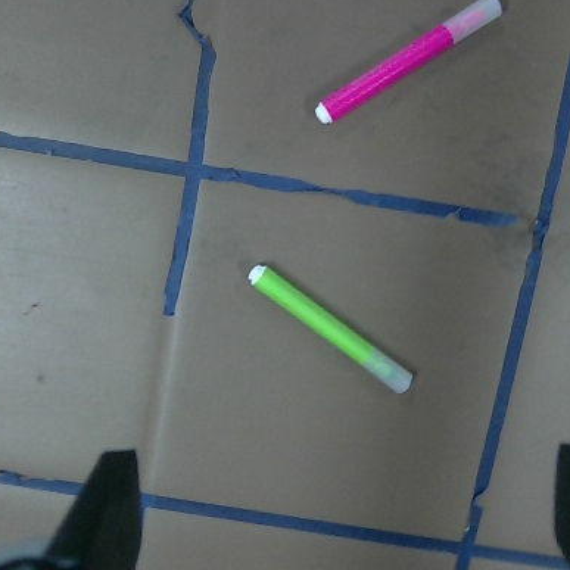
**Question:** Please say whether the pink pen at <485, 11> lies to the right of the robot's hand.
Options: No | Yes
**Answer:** Yes

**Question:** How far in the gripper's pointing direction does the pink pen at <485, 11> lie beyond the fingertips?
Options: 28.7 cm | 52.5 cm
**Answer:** 28.7 cm

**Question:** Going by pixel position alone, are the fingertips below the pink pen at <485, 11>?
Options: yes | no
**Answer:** yes

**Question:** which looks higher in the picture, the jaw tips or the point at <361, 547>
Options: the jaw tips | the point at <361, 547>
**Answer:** the jaw tips

